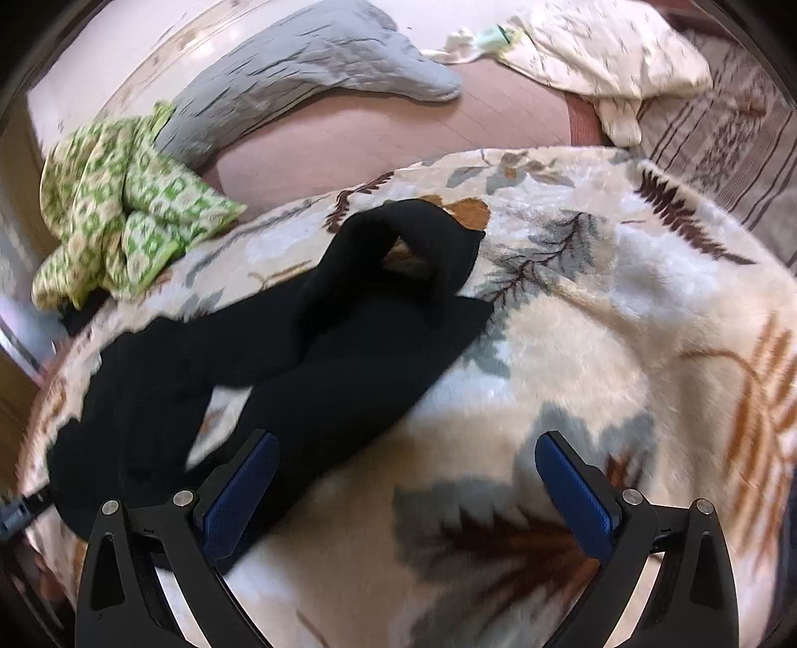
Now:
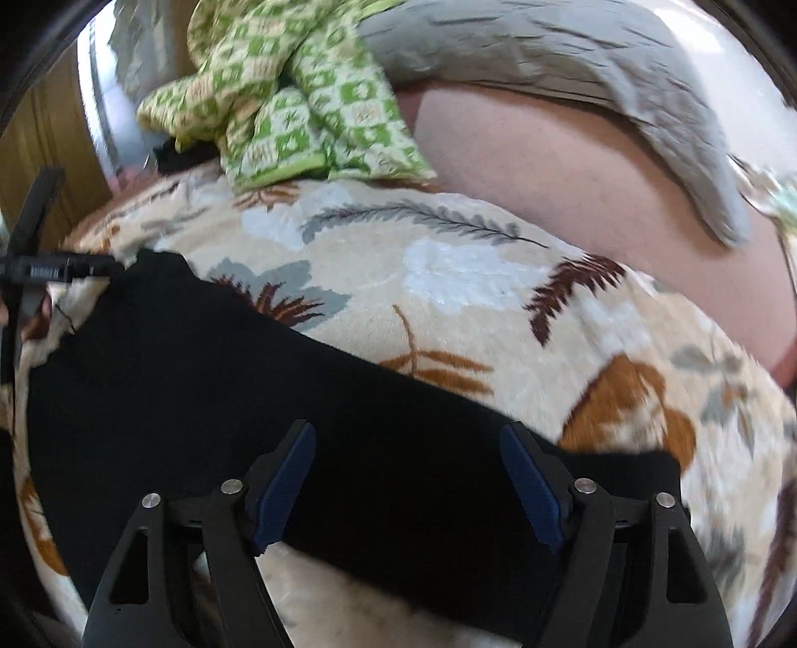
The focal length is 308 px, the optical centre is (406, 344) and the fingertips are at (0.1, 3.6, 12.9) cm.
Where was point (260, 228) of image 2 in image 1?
[160, 301]
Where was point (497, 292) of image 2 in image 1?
[303, 232]
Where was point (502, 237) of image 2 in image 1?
[301, 210]
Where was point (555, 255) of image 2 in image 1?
[337, 195]
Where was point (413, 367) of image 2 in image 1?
[266, 287]
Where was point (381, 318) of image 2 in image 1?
[243, 283]
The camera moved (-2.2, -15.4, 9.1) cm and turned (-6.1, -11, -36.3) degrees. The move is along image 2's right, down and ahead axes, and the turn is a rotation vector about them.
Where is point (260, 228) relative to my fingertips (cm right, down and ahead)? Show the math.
Same point in image 1: (160, 301)
Lens distortion: too large to triangulate
Estimated depth ≈ 28.1 cm
Right of the camera ≈ -15.4 cm
Down from the camera ≈ -12.2 cm
From the fingertips = (right, down, depth) − fingertips = (-15.4, -12.2, 28.1) − (0.1, 3.6, 12.9) = (-15.5, -15.8, 15.2) cm
If I closed now, would that point be between the fingertips? no
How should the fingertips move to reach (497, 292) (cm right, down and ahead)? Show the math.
Same point in image 1: (303, 232)
Lens distortion: too large to triangulate
Estimated depth ≈ 23.6 cm
Right of the camera ≈ 7.3 cm
Down from the camera ≈ -4.1 cm
From the fingertips = (right, down, depth) − fingertips = (7.3, -4.1, 23.6) − (0.1, 3.6, 12.9) = (7.2, -7.7, 10.7) cm
If I closed now, would that point be between the fingertips? no
